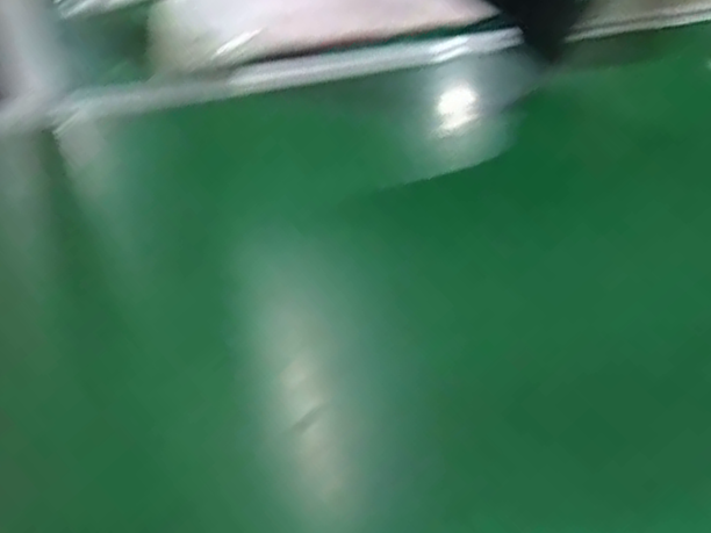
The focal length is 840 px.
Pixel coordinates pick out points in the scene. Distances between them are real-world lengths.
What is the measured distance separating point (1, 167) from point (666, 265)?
63.2 cm

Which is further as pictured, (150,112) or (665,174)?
(150,112)

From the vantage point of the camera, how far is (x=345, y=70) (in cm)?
93.4

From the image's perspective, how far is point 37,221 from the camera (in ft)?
2.710

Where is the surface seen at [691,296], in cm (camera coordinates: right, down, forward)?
(27.6, 2.4, 73.8)

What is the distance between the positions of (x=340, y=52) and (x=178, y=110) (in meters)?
0.197

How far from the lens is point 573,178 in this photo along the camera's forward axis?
2.488 feet

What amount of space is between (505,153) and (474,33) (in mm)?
185

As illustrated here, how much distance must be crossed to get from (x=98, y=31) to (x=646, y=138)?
0.752 metres

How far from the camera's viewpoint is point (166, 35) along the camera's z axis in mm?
1008

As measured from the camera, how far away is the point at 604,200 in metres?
0.751

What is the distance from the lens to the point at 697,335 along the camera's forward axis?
2.450 ft

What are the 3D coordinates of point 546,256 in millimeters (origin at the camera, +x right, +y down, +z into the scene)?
(173, -11, 802)

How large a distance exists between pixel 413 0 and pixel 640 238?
1.162 feet

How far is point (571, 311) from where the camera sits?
2.650 ft

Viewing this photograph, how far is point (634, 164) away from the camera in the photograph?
0.722m

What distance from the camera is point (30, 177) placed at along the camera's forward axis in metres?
0.823

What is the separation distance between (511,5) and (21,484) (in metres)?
0.589

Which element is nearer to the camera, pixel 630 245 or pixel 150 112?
pixel 630 245

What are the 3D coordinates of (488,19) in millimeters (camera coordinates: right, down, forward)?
(136, -260, 892)
